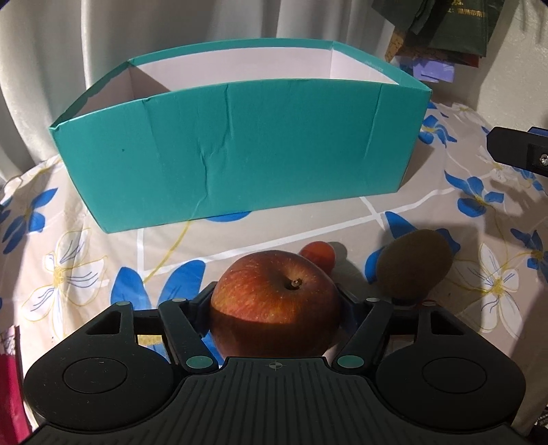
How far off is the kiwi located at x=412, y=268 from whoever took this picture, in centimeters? 14.3 centimeters.
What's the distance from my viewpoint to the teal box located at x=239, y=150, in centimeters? 16.4 centimeters.
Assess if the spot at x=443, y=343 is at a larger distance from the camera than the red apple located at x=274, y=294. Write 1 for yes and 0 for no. 0
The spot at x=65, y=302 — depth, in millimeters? 144 millimeters.
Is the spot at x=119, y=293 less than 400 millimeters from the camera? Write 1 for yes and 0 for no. 1
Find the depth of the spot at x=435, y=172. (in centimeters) 26.2 centimeters.
